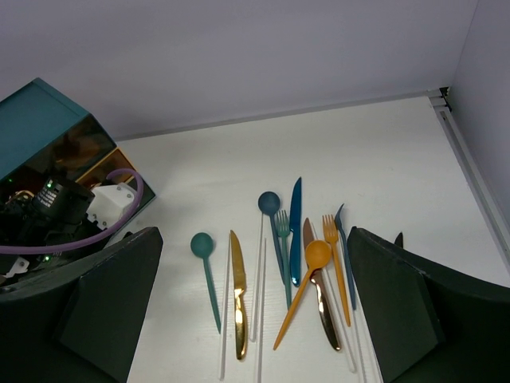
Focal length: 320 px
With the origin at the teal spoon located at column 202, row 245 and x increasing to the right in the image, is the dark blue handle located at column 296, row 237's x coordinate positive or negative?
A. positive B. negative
A
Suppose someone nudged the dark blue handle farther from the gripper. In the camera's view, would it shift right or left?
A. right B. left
A
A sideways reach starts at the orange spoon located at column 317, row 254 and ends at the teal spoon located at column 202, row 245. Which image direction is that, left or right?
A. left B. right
A
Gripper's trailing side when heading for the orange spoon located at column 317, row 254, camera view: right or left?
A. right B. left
B
